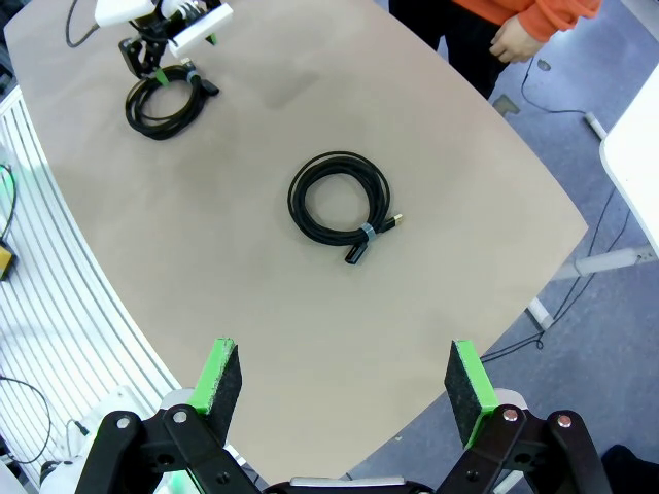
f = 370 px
[INFO] depth at the spot at (563, 359): 1.3 metres
[INFO] estimated 3D distance, the spot at (421, 217) to the spot at (563, 359): 1.3 metres
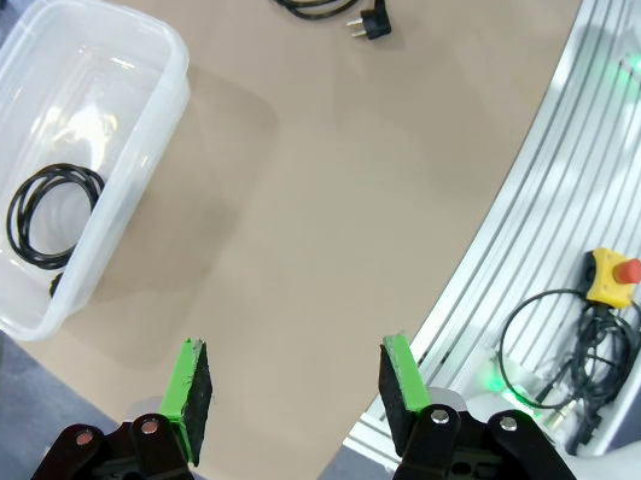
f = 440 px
[INFO] depth at the spot at (250, 91): 0.5 metres
[INFO] estimated 3D distance, the spot at (466, 145) to the spot at (135, 204): 0.4 metres
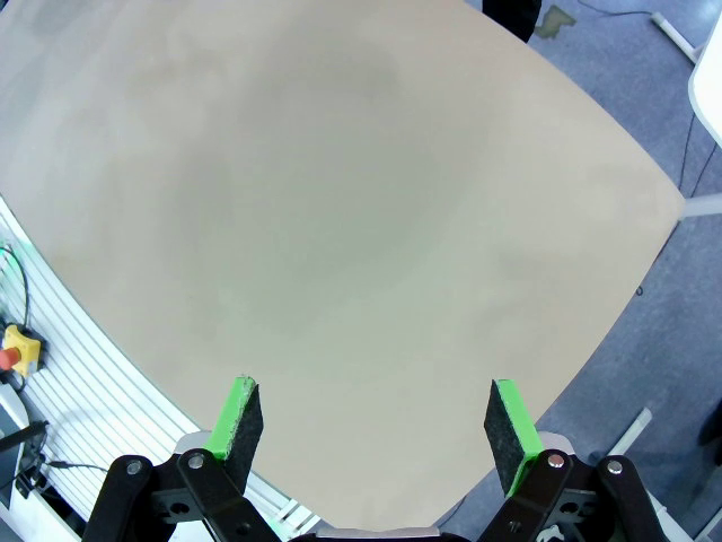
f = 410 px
[INFO] depth at the spot at (421, 403): 0.4 metres
[INFO] estimated 3D distance, the spot at (62, 355) to the spot at (581, 311): 0.9 metres
